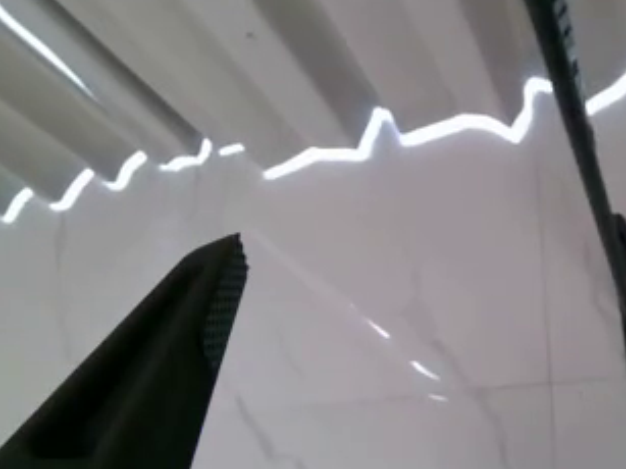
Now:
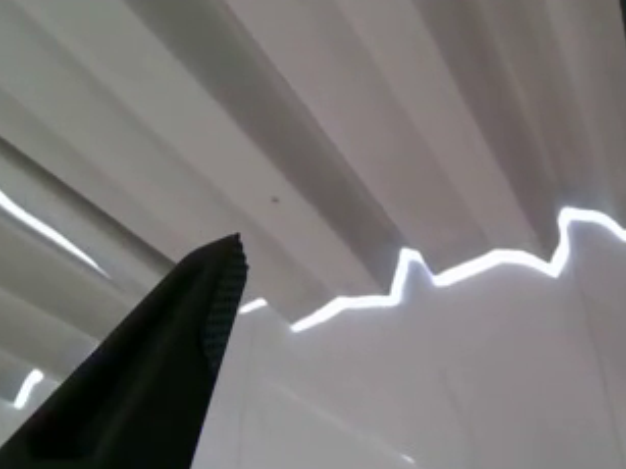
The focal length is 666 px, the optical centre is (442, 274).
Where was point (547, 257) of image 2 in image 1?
[509, 124]
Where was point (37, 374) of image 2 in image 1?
[28, 192]
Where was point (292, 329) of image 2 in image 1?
[265, 176]
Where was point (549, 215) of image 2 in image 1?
[515, 83]
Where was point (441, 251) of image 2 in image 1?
[411, 111]
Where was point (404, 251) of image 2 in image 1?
[377, 110]
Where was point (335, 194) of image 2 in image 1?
[313, 39]
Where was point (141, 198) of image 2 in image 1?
[128, 22]
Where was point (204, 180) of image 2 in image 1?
[189, 9]
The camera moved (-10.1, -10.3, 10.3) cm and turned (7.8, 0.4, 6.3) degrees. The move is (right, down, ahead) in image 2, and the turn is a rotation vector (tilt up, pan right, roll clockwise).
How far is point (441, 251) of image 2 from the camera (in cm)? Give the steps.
Same point in image 1: (411, 111)
Lens distortion: small
With the camera's turn undone = (411, 111) rotated by (-7.8, -0.4, -6.3) degrees = (395, 209)
Disparity in x = 395 − 441 = -46 px
Pixels from centre = 395 − 442 = -47 px
Depth = (focal length × move right − pixels from centre × move ahead) ÷ disparity = (666 × (-10.1) − (-47) × 10.3) ÷ (-46) = (-6726.6 − (-484.1)) ÷ (-46) = -6242.5 ÷ (-46) = 135.7 cm
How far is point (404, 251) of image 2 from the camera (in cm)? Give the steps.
Same point in image 1: (377, 110)
Lens distortion: small
With the camera's turn undone = (377, 110) rotated by (-7.8, -0.4, -6.3) degrees = (362, 211)
Disparity in x = 362 − 404 = -42 px
Pixels from centre = 362 − 442 = -80 px
Depth = (focal length × move right − pixels from centre × move ahead) ÷ disparity = (666 × (-10.1) − (-80) × 10.3) ÷ (-42) = (-6726.6 − (-824)) ÷ (-42) = -5902.6 ÷ (-42) = 140.5 cm
